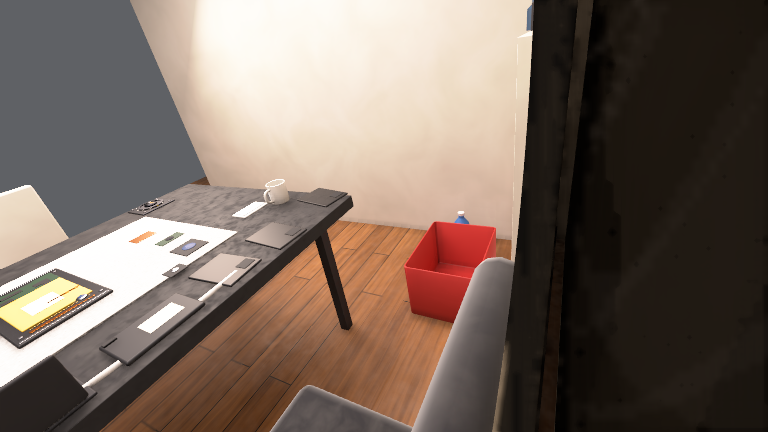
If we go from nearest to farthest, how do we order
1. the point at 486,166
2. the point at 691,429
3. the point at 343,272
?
the point at 691,429, the point at 486,166, the point at 343,272

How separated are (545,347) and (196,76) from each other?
3.07 m

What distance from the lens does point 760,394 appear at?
0.322ft

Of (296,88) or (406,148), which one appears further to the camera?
(296,88)

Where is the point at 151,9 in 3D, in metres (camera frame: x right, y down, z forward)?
(-1.811, -1.608, 2.566)

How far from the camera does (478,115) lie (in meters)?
1.85

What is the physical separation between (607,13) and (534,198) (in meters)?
0.95

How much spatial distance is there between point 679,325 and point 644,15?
0.32 metres

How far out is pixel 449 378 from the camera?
252mm

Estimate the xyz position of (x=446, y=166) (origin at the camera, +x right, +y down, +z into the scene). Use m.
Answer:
(0.396, -0.314, 2.087)

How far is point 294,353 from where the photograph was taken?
62.77 inches

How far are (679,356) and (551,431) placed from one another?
4.101 feet

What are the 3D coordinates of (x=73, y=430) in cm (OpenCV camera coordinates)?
(-57.3, 39.6, 60.8)

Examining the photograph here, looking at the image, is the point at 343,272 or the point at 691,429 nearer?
the point at 691,429

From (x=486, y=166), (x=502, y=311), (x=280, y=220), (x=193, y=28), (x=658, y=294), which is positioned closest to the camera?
(x=658, y=294)

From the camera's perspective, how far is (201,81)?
2701mm

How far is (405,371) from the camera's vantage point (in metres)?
1.41

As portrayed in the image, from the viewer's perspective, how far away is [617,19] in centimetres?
53.2

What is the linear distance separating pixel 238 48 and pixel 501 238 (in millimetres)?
2276

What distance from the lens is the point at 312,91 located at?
2.27m

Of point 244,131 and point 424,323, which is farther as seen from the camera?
point 244,131

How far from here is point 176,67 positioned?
275.3 cm

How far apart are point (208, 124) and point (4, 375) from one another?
2573 mm
